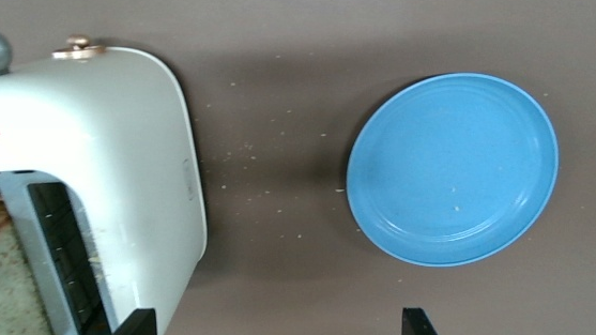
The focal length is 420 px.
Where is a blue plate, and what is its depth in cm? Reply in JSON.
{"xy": [452, 171], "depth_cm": 41.1}
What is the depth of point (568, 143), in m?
0.404
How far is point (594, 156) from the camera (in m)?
0.408
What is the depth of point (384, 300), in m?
0.473
